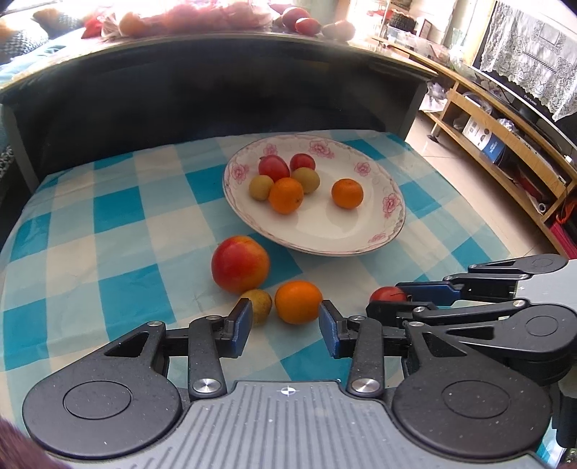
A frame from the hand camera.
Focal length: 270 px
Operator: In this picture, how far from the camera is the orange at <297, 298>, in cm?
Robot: 18.0 centimetres
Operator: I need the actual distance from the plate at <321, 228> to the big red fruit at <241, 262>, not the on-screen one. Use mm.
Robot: 98 millimetres
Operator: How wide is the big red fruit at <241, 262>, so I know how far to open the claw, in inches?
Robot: 1.6 inches
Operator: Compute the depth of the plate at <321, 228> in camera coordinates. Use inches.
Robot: 10.0 inches
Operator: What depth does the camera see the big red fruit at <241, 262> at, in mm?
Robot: 183 millimetres
